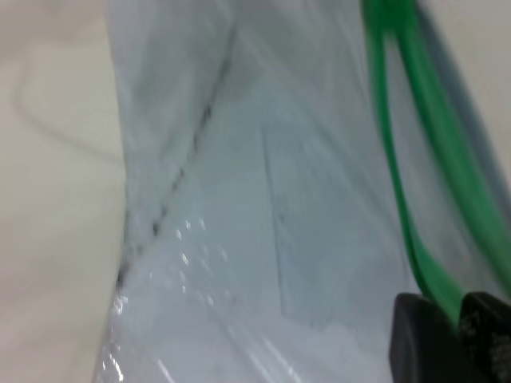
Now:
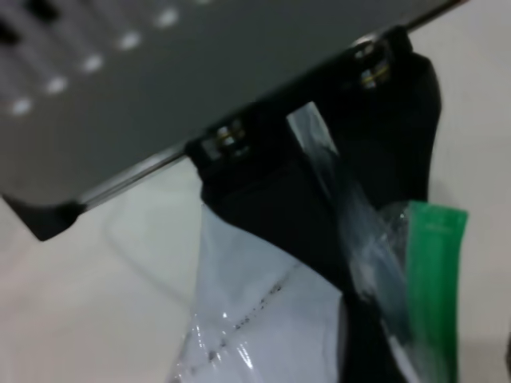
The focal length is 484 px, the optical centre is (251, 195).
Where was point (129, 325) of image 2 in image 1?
[59, 254]
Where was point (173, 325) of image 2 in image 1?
[108, 250]
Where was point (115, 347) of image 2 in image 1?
[45, 279]
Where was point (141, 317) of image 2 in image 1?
[72, 244]
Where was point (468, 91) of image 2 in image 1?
out of view
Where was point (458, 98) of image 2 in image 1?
out of view
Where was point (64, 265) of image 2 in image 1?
out of view
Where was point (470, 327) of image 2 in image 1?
[437, 220]
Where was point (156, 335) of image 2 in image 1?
[89, 262]
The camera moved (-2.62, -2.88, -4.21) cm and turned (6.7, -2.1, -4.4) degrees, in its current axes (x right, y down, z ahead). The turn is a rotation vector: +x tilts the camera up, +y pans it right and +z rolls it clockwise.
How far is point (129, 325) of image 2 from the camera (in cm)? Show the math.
In image 1: (59, 254)
Lens distortion: small
Corrected for the turn = (59, 254) rotated by (-6.7, 2.1, 4.4) degrees = (70, 297)
Parallax in x = 70 - 129 = -59 px
Pixels from centre = 70 - 251 = -181 px
Depth = (focal length * move right - pixels from centre * move ahead) / parallax = (484 * (-2.62) - (-181) * (-4.21)) / (-59) = (-1268.08 - 762.01) / (-59) = -2030.09 / (-59) = 34.4 cm
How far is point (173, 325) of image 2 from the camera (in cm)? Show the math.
In image 1: (108, 250)
Lens distortion: small
Corrected for the turn = (108, 250) rotated by (-6.7, 2.1, 4.4) degrees = (119, 297)
Parallax in x = 119 - 173 = -54 px
Pixels from centre = 119 - 251 = -132 px
Depth = (focal length * move right - pixels from centre * move ahead) / parallax = (484 * (-2.62) - (-132) * (-4.21)) / (-54) = (-1268.08 - 555.72) / (-54) = -1823.8 / (-54) = 33.8 cm
